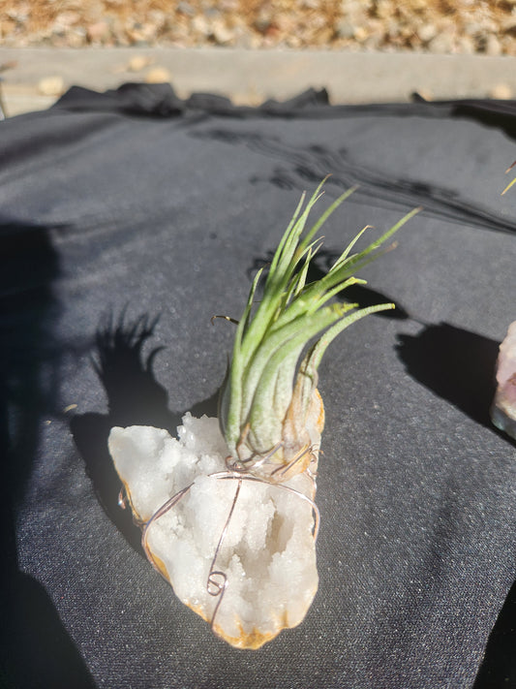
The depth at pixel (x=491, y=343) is 30.2 centimeters.
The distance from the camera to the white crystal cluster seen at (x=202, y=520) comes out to 20.9 centimeters.
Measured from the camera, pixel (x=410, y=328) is 31.3 centimeters away.
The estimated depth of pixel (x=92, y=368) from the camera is 30.1 centimeters.
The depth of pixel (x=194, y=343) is 31.3 centimeters.
